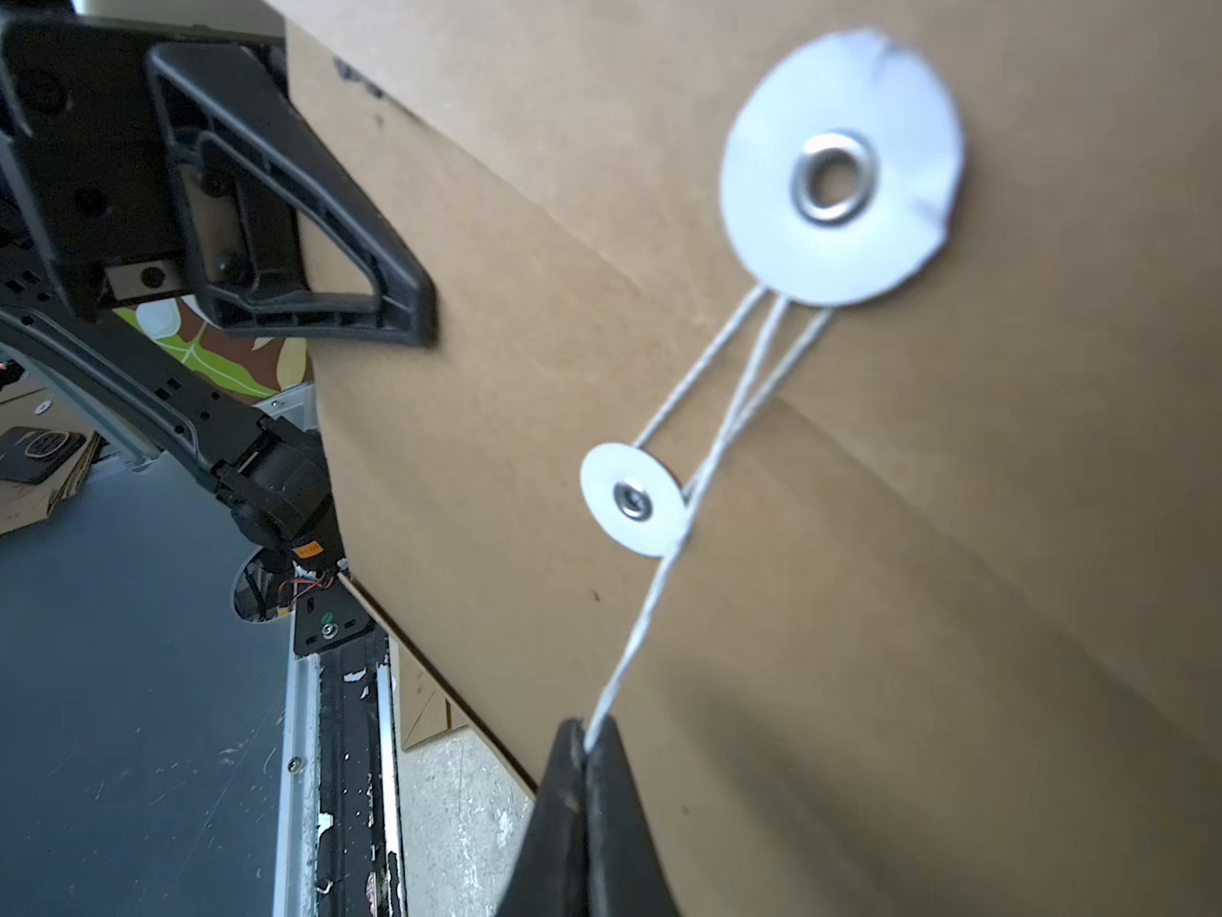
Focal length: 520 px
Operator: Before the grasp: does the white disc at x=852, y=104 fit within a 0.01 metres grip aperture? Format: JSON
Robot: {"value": false}
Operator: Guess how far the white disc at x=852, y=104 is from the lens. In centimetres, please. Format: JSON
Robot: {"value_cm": 5.1}
